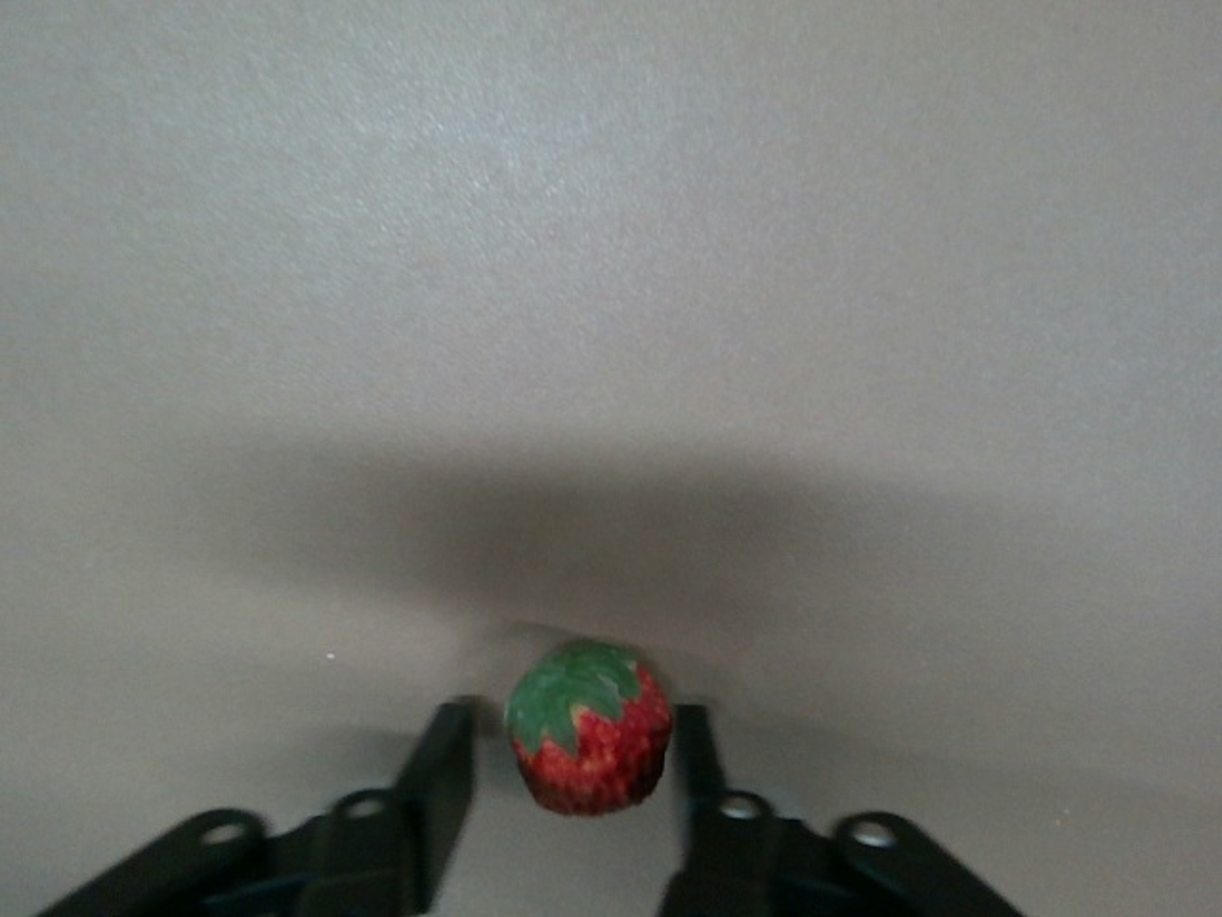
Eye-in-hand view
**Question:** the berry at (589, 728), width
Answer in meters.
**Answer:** It's about 0.030m across.

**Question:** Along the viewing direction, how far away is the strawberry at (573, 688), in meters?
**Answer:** 0.136m from the camera.

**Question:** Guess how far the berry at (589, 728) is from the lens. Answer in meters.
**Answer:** I'd estimate 0.132m.

